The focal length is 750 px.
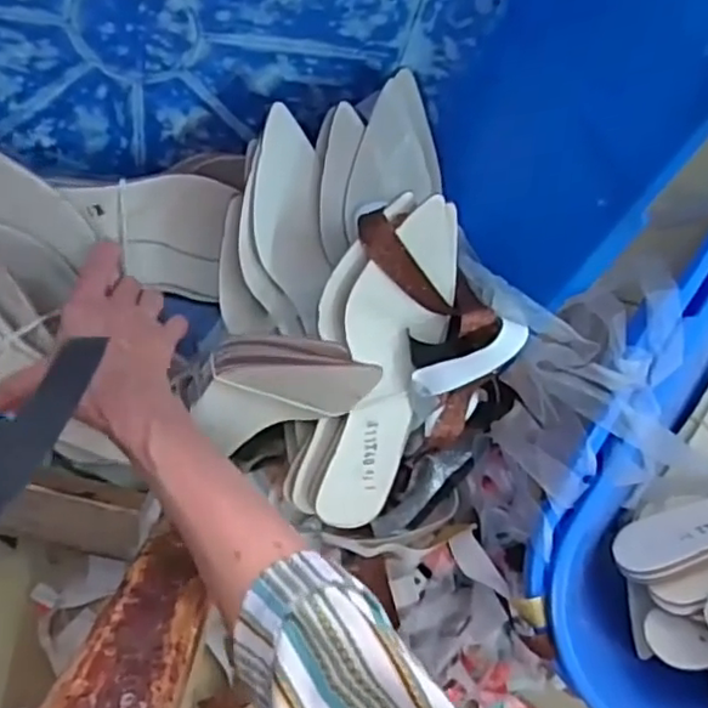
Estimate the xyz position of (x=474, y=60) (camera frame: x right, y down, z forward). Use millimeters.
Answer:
(81, -197, 514)

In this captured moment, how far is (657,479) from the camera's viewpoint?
62.8 cm

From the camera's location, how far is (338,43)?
515 mm

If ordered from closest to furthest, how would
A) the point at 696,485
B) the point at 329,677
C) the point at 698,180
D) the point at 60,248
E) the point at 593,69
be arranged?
1. the point at 329,677
2. the point at 593,69
3. the point at 60,248
4. the point at 696,485
5. the point at 698,180

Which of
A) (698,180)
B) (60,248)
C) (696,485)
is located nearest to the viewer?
(60,248)

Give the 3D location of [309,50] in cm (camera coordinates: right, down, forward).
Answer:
(-3.1, -20.6, 51.6)

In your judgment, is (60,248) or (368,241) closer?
(368,241)

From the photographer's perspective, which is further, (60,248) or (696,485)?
(696,485)

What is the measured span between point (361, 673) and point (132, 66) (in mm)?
417

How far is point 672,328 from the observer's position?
535 millimetres

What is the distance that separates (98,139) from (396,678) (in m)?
0.452

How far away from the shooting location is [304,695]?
12.13 inches

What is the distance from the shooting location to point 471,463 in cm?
63.5

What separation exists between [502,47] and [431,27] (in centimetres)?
5.1

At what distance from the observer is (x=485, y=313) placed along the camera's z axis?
0.517m

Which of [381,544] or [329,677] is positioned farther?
[381,544]

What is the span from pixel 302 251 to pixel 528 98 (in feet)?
0.607

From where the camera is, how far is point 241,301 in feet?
1.860

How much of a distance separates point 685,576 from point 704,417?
5.45 inches

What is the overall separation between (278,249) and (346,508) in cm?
20.3

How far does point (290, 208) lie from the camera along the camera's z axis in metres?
0.540

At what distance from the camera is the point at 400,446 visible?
56.9 cm

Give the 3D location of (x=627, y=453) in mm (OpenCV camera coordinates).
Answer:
(199, 73, 546)
